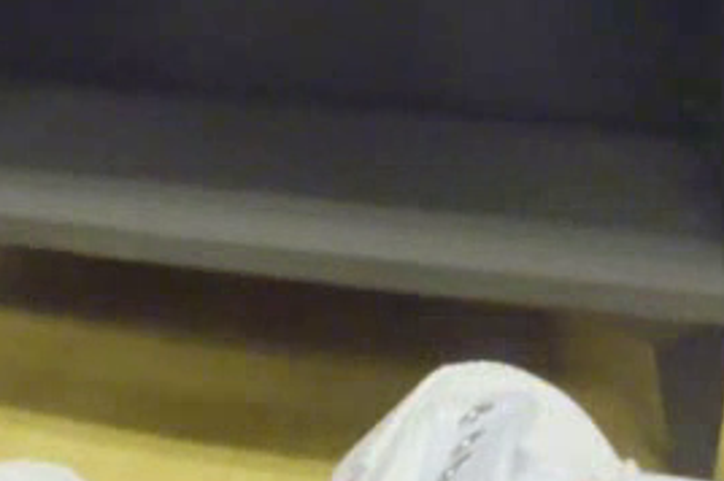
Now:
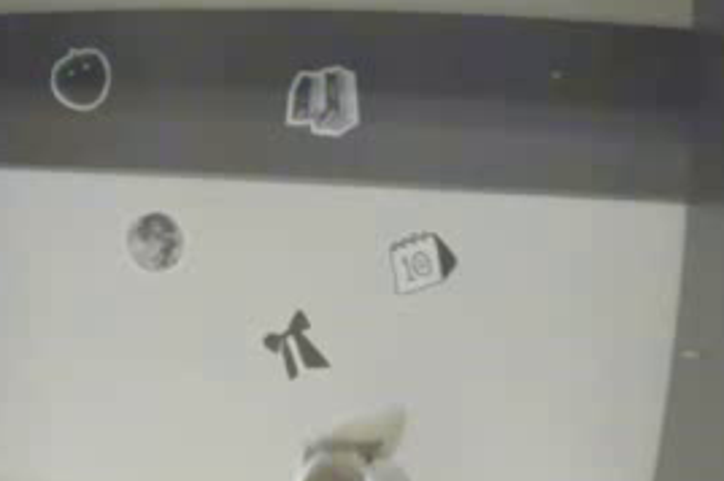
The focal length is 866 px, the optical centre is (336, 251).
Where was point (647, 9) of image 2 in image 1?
out of view
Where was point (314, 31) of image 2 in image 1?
out of view
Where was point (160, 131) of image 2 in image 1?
out of view
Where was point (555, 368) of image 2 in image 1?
out of view
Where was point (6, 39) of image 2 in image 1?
out of view
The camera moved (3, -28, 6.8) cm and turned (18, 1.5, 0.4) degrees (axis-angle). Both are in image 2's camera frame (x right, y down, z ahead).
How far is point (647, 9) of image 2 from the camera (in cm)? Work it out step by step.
In image 1: out of view, so can't triangulate
Estimated depth ~ 49.0 cm
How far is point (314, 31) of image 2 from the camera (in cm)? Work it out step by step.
In image 1: out of view, so can't triangulate
Estimated depth ~ 52.4 cm
